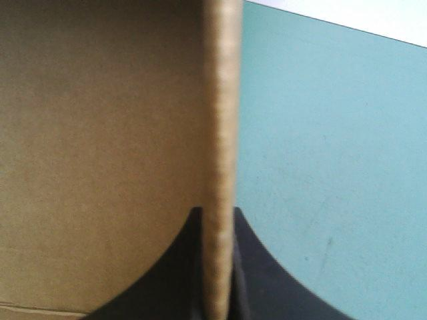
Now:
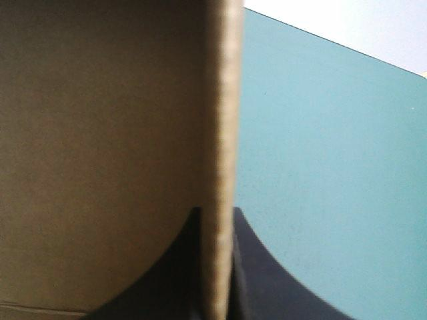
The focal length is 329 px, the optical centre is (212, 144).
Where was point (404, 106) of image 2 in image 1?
out of view
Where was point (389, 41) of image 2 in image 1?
out of view
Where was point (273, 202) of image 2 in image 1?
[366, 201]
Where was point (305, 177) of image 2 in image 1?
[404, 181]
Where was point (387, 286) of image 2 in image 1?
out of view
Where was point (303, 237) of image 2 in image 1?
[398, 238]
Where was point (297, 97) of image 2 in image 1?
[398, 102]
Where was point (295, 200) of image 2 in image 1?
[391, 202]
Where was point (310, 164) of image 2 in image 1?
[410, 168]
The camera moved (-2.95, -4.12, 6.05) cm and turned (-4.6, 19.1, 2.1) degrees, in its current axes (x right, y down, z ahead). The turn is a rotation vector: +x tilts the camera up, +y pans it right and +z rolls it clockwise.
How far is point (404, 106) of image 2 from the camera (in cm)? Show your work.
Match in image 1: out of view, so can't triangulate
Estimated depth ≈ 54.6 cm
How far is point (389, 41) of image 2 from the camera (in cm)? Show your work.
Match in image 1: out of view, so can't triangulate
Estimated depth ≈ 58.3 cm
